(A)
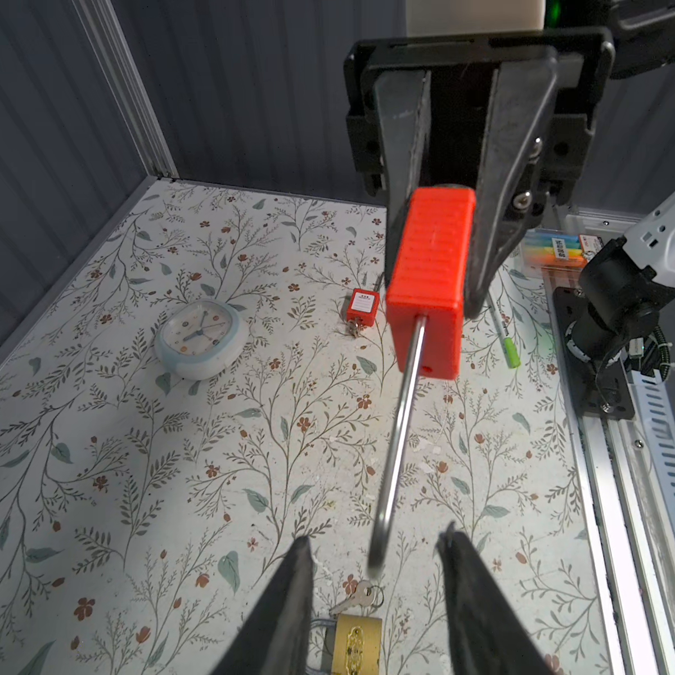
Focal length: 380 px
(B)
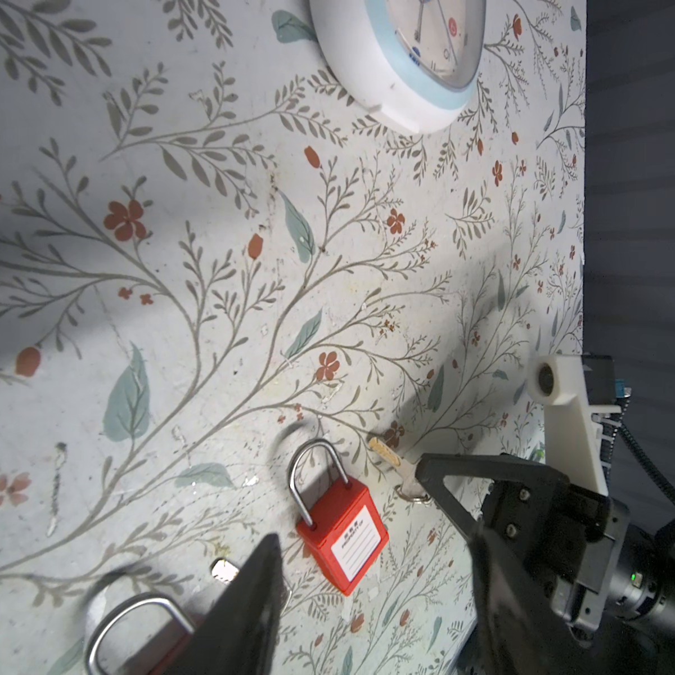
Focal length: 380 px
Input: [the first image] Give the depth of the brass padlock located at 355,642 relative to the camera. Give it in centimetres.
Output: 31.8 centimetres
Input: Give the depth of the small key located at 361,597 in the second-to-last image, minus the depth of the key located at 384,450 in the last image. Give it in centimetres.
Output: 10.7 centimetres
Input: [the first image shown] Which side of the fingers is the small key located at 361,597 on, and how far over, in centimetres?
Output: 1.2 centimetres left
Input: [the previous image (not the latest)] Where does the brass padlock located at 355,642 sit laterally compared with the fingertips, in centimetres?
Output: 1.6 centimetres left
